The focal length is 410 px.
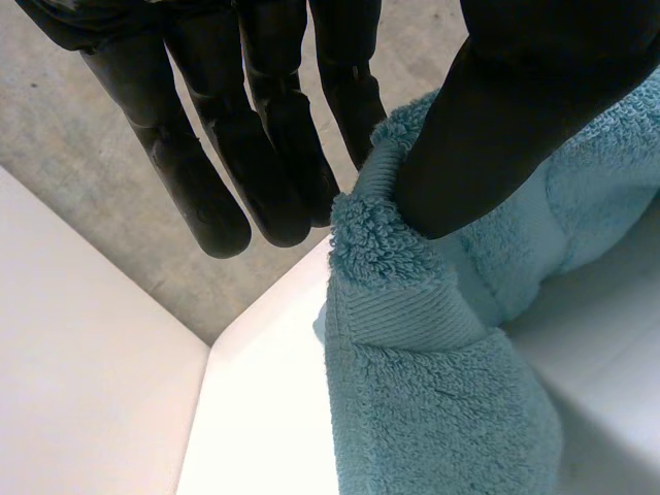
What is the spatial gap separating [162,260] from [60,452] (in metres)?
0.37

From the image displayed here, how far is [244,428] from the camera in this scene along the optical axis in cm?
40.7

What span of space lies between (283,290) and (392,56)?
16.72 inches

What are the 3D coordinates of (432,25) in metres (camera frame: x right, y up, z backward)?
(0.167, 0.371, -0.659)

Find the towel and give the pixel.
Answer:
(433, 392)

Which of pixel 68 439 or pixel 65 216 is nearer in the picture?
pixel 68 439

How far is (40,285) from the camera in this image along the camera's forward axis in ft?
1.62

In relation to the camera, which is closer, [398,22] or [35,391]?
[35,391]

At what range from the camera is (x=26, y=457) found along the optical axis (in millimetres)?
335

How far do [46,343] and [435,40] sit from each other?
2.294 ft

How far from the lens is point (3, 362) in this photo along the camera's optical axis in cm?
38.2

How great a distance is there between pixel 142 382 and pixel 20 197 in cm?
34.4

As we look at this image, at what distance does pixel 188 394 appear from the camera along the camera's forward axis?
558 mm

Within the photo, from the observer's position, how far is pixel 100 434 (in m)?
0.41

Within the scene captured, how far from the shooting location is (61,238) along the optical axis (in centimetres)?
60.2

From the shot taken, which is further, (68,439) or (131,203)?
(131,203)

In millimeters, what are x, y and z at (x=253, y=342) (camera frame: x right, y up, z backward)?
(-110, -130, -574)

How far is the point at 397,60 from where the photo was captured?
0.67 meters
